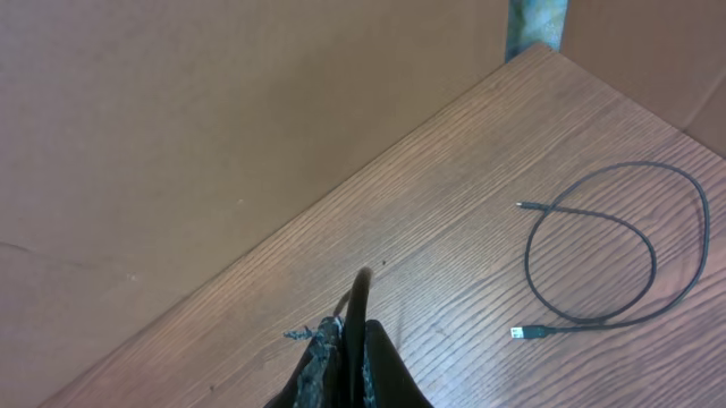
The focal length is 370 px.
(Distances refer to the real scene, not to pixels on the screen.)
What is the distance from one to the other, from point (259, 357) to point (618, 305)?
1.583ft

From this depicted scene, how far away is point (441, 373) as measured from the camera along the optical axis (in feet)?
1.515

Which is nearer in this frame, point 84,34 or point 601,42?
point 84,34

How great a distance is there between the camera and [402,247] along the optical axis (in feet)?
1.786

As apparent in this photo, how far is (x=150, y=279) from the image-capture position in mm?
545

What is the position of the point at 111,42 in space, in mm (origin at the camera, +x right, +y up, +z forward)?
(-211, 136, 310)

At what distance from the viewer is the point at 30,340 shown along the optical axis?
506 mm

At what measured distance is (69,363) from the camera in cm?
58.5

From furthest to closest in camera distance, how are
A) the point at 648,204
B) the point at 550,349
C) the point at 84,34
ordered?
the point at 648,204 > the point at 550,349 > the point at 84,34

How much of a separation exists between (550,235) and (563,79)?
25.8 centimetres

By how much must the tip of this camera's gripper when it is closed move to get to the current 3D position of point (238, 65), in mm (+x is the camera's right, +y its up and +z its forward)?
(-127, 178, 290)

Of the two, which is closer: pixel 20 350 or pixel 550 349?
pixel 550 349

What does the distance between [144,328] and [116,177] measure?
342mm

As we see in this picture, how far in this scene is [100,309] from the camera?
53.7 centimetres

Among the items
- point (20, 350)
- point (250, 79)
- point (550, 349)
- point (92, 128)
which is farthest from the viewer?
point (20, 350)

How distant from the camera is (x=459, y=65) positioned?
566mm

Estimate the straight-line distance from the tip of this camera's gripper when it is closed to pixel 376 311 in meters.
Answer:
0.441

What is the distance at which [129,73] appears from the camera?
1.099 ft

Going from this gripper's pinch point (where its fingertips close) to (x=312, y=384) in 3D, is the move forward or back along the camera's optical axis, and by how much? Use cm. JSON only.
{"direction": "back", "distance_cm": 3.3}

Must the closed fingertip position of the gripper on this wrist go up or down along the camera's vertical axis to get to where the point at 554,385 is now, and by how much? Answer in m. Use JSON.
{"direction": "down", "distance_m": 0.178}

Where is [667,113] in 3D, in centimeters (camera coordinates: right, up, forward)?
(41.5, 11.8, 49.2)

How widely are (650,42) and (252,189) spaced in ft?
1.808

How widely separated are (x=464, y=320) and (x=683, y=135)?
1.249 feet

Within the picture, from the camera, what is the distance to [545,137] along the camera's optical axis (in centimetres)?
54.2

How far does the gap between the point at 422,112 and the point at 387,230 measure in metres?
0.203

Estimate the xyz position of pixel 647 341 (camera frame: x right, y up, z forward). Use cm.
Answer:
(32.3, -15.8, 41.0)

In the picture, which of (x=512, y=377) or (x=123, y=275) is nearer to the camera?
(x=512, y=377)
